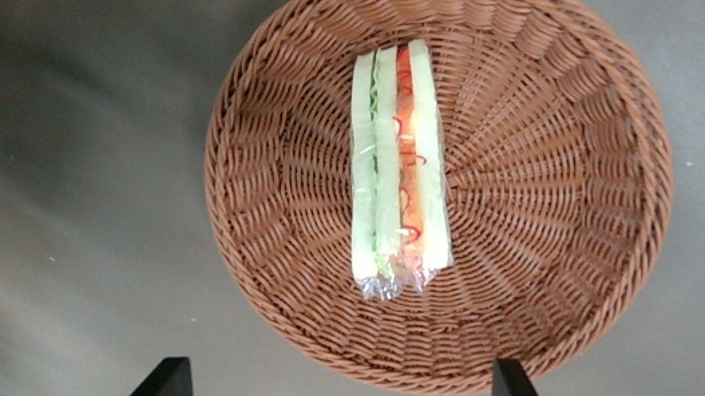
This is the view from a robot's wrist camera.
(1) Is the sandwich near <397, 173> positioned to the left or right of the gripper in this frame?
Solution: right
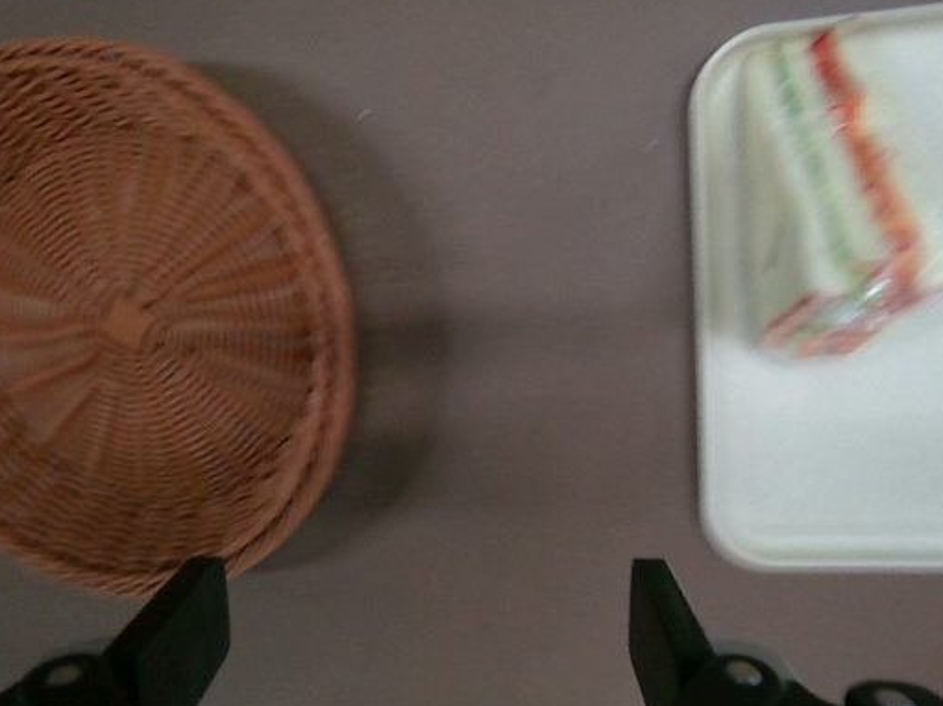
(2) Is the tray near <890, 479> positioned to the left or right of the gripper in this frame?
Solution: right
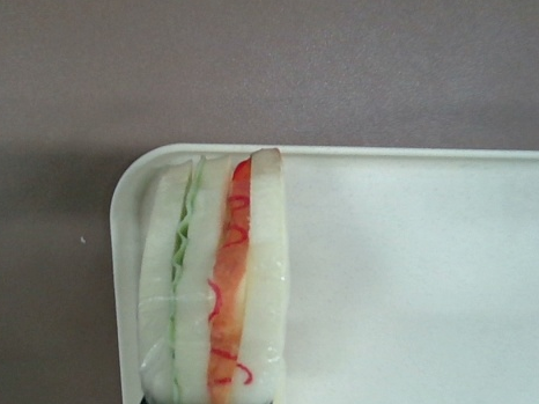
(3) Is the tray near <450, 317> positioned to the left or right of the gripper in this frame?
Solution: right
